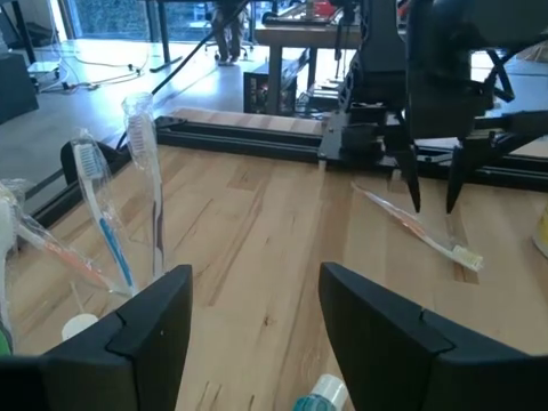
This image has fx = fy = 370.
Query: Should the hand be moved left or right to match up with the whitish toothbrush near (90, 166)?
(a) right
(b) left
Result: b
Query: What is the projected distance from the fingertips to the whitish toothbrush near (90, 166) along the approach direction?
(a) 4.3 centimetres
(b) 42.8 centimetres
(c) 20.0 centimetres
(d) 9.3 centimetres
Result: c
